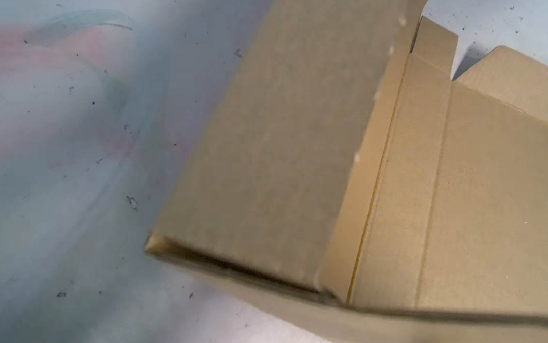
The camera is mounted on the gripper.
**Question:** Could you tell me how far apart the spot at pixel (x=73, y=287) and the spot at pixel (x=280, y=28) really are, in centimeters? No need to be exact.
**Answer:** Straight line: 15 centimeters.

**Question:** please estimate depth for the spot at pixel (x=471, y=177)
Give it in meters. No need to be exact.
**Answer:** The spot at pixel (x=471, y=177) sits about 0.22 meters away.

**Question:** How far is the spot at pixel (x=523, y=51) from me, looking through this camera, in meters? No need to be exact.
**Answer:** Roughly 0.28 meters.

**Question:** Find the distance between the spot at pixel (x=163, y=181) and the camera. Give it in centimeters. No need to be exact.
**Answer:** It's about 20 centimeters away.

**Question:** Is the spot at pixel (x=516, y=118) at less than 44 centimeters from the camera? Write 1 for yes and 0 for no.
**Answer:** 1

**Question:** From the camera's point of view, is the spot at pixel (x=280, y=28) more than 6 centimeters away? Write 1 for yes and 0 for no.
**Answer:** 1

